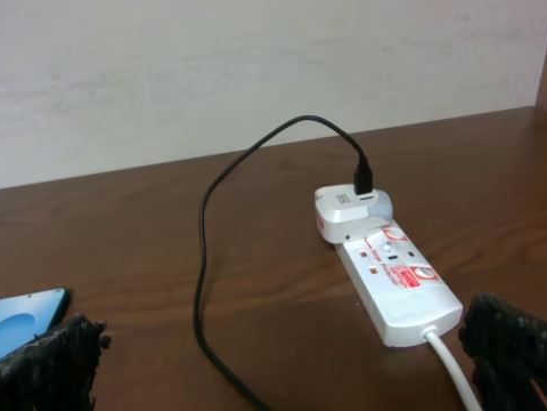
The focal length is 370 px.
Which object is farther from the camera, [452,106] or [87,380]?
[452,106]

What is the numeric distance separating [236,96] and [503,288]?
435mm

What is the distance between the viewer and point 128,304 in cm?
33.7

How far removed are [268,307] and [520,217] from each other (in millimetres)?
290

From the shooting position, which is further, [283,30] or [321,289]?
[283,30]

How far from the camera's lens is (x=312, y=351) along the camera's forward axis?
0.280 metres

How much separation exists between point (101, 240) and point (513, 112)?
0.692 metres

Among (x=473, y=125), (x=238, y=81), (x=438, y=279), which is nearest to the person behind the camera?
(x=438, y=279)

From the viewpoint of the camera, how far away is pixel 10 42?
48.9 centimetres

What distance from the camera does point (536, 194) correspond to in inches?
16.95

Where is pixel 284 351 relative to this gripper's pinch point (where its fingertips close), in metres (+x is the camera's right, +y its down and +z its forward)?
(0.010, 0.076, 0.187)

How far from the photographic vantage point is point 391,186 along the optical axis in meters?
0.475

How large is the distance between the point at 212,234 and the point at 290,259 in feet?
0.330

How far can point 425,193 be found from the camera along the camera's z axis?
1.496 ft

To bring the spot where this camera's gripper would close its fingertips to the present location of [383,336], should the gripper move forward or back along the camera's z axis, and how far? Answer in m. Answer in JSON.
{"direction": "forward", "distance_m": 0.184}

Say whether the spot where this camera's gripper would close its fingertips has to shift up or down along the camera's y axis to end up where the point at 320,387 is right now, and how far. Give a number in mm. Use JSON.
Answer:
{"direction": "down", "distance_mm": 91}

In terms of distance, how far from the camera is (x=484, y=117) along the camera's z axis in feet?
2.112

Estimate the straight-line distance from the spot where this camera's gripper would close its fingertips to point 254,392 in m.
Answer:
0.188

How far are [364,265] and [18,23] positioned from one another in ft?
1.752

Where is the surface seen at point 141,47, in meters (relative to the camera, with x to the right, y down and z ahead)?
(-0.187, -0.224, 0.519)

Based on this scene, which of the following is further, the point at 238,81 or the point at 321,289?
the point at 238,81

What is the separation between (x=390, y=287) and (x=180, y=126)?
16.59 inches

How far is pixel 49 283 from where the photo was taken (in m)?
0.371

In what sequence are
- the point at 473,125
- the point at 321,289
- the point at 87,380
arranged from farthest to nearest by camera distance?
the point at 473,125 > the point at 321,289 > the point at 87,380

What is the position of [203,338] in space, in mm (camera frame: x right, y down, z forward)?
(-57, 107, 298)

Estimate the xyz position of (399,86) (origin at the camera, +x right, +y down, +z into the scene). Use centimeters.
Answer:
(20.7, -19.6, 61.1)

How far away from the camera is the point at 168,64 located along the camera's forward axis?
21.09 inches
